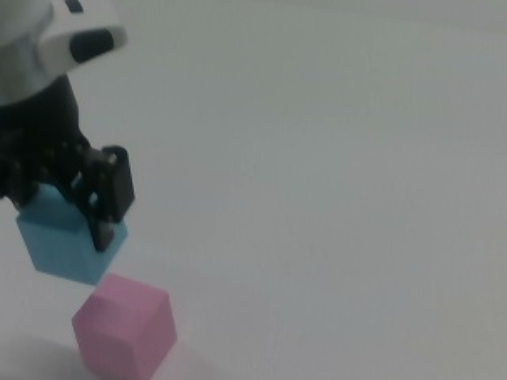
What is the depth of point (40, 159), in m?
0.770
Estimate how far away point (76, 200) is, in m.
0.773
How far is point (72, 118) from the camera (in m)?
0.748
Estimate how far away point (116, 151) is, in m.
0.755
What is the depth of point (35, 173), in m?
0.784
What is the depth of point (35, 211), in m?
0.835
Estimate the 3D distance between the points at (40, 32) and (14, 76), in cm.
3.5
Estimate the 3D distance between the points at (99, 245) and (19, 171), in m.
0.092
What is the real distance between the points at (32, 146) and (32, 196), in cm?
11.3
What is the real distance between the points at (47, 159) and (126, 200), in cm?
7.0
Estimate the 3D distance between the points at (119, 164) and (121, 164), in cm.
0.3
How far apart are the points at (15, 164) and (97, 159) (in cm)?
6.8
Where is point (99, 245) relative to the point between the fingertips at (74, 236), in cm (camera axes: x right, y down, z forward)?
2.3, 0.1, -2.8
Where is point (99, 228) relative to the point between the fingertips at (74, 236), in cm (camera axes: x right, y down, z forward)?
2.3, -1.4, -3.6
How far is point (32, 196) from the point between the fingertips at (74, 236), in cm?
4.8
